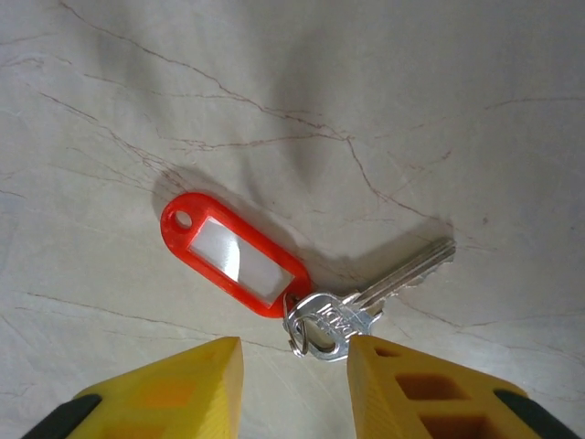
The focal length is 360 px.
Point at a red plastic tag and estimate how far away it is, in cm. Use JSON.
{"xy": [206, 235], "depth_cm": 10.5}
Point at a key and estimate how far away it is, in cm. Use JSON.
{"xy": [342, 317], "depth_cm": 10.7}
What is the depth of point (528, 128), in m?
0.081
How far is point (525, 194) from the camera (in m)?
0.086
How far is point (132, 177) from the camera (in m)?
0.102
